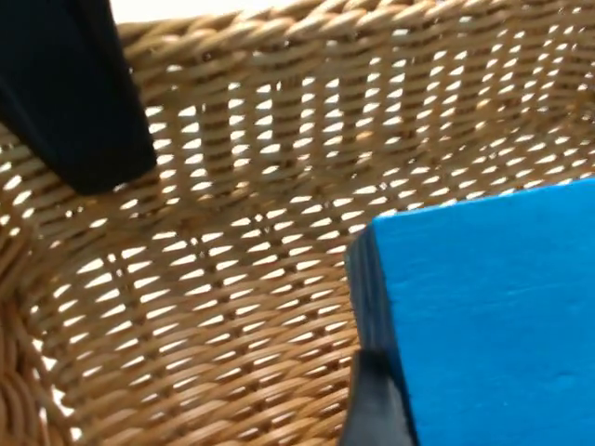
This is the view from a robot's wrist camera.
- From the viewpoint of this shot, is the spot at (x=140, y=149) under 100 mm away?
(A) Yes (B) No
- B
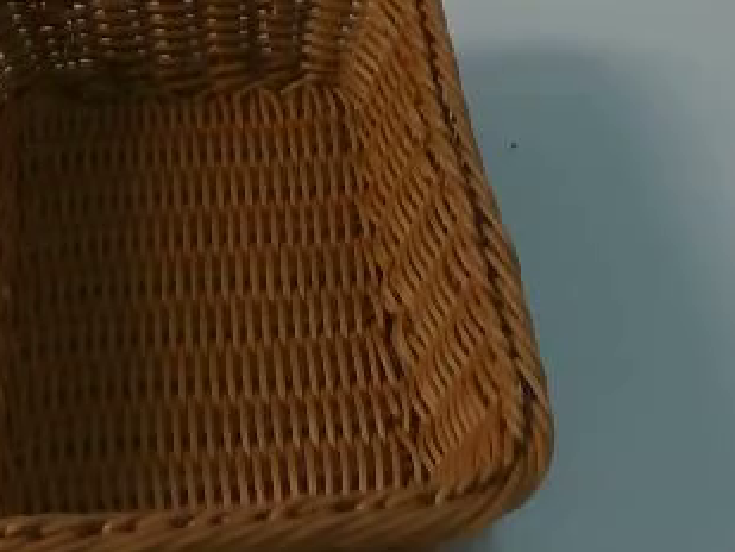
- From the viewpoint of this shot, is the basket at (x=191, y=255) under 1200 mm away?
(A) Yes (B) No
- A
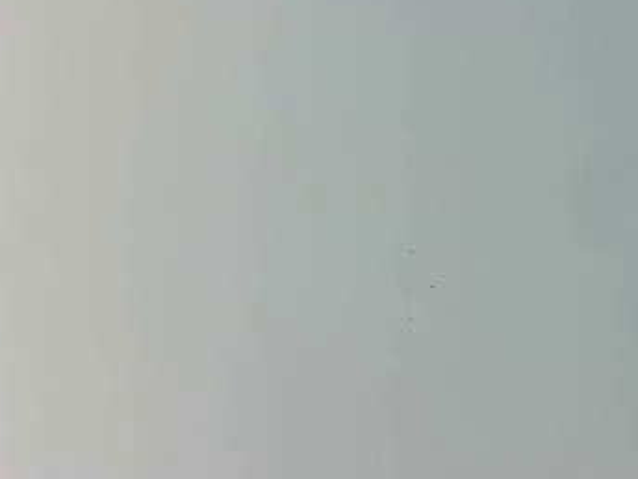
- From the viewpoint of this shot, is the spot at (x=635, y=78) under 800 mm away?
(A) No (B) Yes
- B
